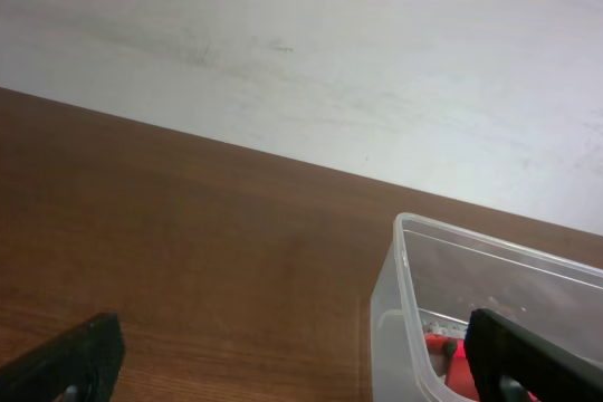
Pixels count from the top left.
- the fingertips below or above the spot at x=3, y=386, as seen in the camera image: above
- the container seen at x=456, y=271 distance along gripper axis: 20.9 cm
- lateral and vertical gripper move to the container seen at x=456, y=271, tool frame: right 15.1 cm, down 13.8 cm
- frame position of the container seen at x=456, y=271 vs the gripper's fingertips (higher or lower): higher
